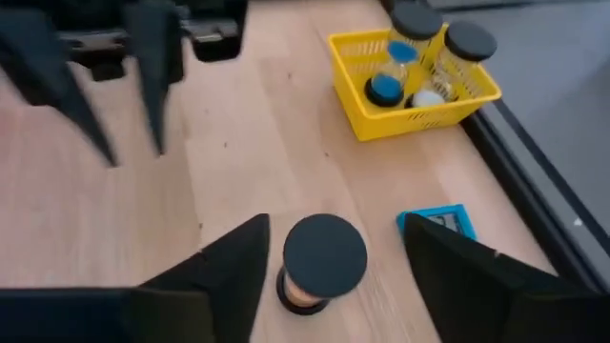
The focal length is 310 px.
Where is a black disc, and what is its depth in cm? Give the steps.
Location: (325, 248)
Edges: (287, 237), (362, 274)
Size in pixels = sqrt((362 - 287)^2 + (274 - 237)^2) = 84 px
Actual size: about 4.4 cm
Depth = focal length * actual size / size in pixels = 310 * 4.4 / 84 = 16.2 cm
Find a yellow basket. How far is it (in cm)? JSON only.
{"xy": [358, 51], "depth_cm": 33.4}
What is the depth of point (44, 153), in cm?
27.6
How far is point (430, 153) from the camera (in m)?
0.329
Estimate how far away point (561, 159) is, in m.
1.423
